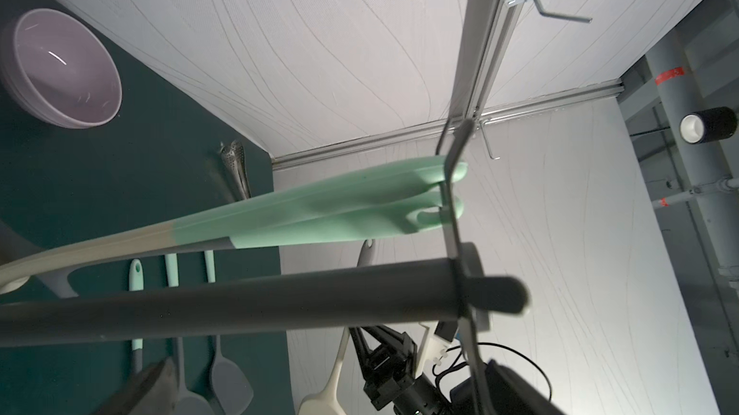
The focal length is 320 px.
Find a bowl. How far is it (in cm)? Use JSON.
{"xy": [57, 70], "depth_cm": 36.5}
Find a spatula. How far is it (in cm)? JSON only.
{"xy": [229, 383], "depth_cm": 58.1}
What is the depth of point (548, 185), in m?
0.824
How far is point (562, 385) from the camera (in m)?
0.745
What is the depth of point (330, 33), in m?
0.538
